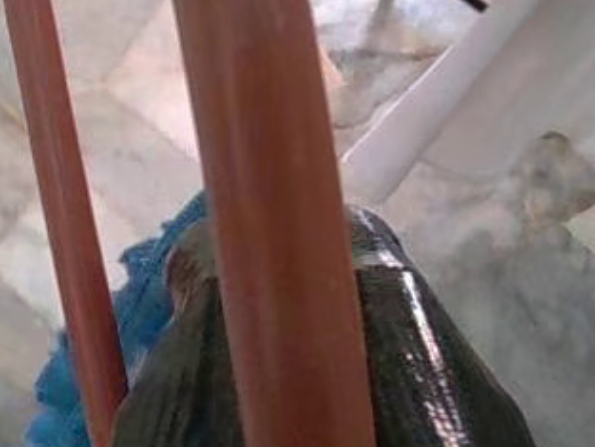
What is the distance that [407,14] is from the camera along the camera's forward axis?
121.1 cm

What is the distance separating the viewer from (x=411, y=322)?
69mm

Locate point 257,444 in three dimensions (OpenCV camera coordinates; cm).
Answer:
(-0.3, 1.6, 5.6)

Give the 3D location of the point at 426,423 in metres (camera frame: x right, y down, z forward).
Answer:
(0.010, 0.015, 0.061)

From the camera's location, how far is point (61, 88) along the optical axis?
0.386ft

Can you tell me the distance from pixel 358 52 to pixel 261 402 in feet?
3.653

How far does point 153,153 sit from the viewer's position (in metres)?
0.937

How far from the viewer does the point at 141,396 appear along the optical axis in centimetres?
6.6

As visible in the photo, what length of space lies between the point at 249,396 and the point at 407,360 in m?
0.015

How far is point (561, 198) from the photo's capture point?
1124 mm

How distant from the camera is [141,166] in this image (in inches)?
36.32

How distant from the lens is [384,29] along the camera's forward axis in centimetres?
117.7

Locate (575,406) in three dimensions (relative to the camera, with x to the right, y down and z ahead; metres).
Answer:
(0.336, 0.223, 0.973)

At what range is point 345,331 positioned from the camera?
56mm

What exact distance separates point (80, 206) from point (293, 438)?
0.068 meters
